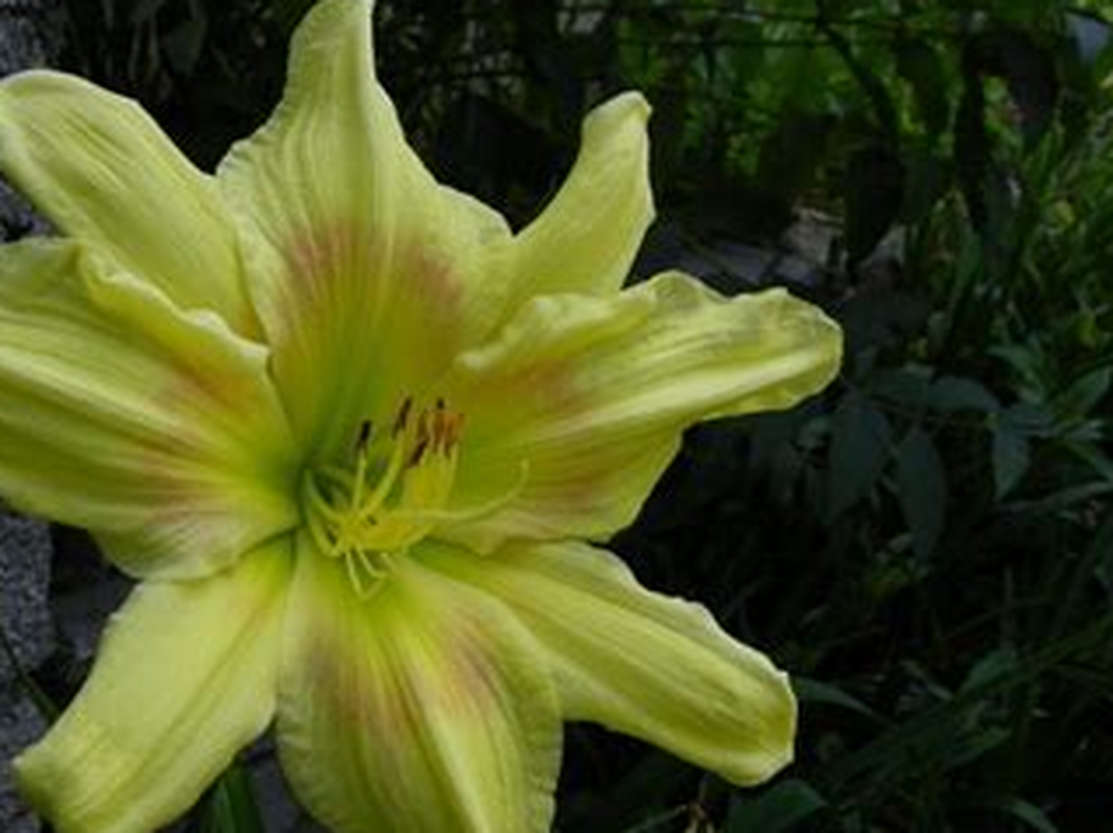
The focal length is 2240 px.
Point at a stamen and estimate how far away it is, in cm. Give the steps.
Pixel: (390, 491)
Opposite edges: (323, 551), (463, 428)
Apparent span = √((463 - 323)² + (551 - 428)²) = 186 px
True span ≈ 3.1 cm
Depth = focal length × true span / apparent span = 2240 × 3.1 / 186 = 37.3 cm
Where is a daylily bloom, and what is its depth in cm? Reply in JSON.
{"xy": [341, 470], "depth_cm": 39.1}
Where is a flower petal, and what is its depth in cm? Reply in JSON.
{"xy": [432, 754], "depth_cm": 35.6}
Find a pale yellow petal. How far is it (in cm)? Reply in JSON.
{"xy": [71, 397], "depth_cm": 33.9}
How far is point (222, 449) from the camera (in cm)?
36.5
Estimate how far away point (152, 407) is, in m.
0.348
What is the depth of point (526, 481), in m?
0.388
